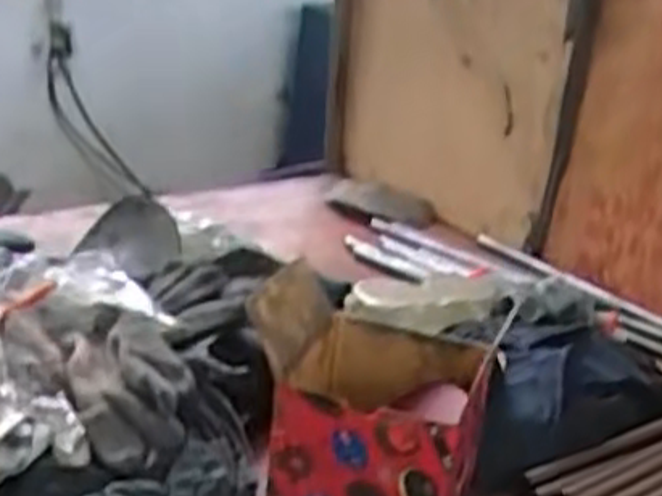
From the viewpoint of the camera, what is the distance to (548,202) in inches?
49.05

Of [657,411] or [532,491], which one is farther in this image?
[657,411]

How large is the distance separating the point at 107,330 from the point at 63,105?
1.217 meters

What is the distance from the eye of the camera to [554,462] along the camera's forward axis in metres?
0.826

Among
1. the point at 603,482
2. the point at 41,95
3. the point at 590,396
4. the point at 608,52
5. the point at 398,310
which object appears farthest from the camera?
the point at 41,95

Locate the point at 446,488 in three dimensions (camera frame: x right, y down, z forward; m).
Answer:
(0.074, 0.154, 0.671)

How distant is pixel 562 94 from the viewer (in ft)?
4.346

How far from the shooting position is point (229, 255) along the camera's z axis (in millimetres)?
906

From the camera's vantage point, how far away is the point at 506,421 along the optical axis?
0.840 meters

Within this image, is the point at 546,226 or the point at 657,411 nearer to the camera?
the point at 657,411

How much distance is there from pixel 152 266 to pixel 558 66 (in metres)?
0.630

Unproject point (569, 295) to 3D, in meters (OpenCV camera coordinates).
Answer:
(0.244, 0.049, 1.066)

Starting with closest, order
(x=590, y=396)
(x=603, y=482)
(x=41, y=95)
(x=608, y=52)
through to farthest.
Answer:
1. (x=603, y=482)
2. (x=590, y=396)
3. (x=608, y=52)
4. (x=41, y=95)

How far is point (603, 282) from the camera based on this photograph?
3.917ft

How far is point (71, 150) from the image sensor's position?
6.974ft

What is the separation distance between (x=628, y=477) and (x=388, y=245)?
1.711 feet

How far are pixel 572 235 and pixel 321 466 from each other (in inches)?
26.08

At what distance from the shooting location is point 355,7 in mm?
1441

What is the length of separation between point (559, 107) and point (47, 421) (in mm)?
835

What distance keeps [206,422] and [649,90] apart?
2.218 ft

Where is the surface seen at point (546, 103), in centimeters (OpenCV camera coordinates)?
(28.1, -18.8, 135.6)

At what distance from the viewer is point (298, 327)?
0.711 meters
